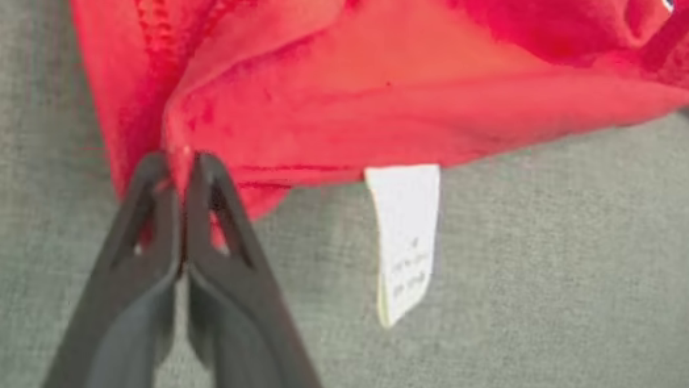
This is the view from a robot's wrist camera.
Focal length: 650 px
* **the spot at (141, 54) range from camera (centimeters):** 12.7
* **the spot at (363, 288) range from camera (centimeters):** 18.7
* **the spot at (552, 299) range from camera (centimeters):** 25.2
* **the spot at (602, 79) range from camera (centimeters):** 24.5
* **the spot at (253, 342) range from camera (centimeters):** 7.3
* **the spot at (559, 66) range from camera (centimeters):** 24.4
